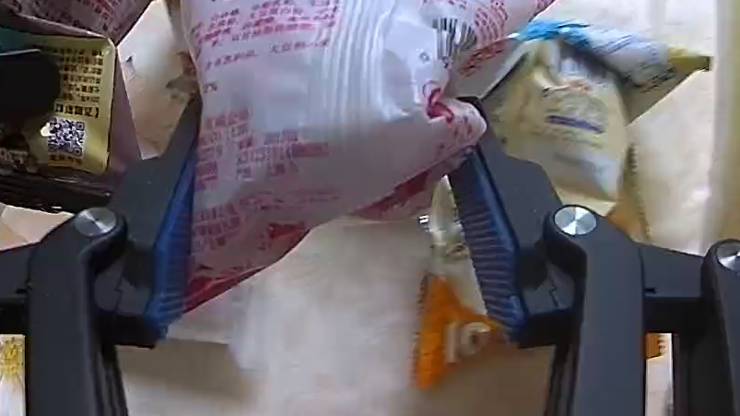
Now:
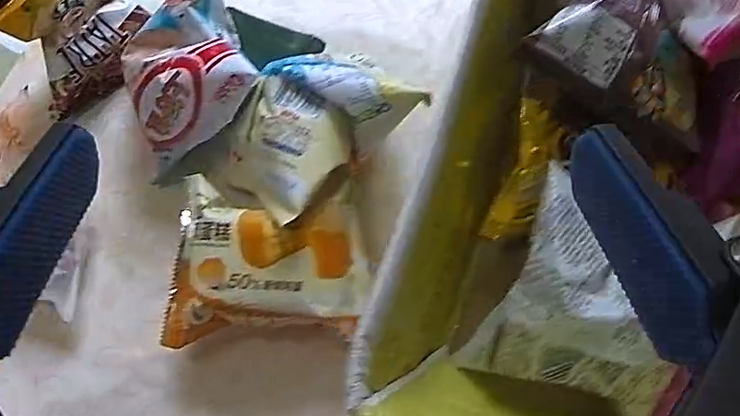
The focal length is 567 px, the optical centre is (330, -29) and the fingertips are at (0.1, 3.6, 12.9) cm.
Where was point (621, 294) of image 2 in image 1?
out of view
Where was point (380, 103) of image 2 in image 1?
[667, 69]
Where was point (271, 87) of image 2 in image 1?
[549, 53]
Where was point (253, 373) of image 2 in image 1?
[503, 402]
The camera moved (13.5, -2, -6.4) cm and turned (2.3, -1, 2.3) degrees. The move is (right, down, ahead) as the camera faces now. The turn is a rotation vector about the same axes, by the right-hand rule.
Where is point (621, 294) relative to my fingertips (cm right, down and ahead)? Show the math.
In image 1: out of view, so can't triangulate
Estimated depth ≈ 18.1 cm
Right of the camera ≈ 11.9 cm
Down from the camera ≈ 13.2 cm
From the fingertips = (right, down, depth) - fingertips = (11.9, 13.2, 18.1) - (0.1, 3.6, 12.9) = (11.8, 9.6, 5.2) cm
Between the fingers? no
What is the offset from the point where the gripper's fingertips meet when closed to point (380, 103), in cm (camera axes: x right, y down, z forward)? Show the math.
In image 1: (667, 69)
Lens distortion: too large to triangulate
Estimated depth ≈ 28.3 cm
Right of the camera ≈ 2.5 cm
Down from the camera ≈ 6.8 cm
From the fingertips = (right, down, depth) - fingertips = (2.5, 6.8, 28.3) - (0.1, 3.6, 12.9) = (2.4, 3.2, 15.4) cm
Between the fingers? no
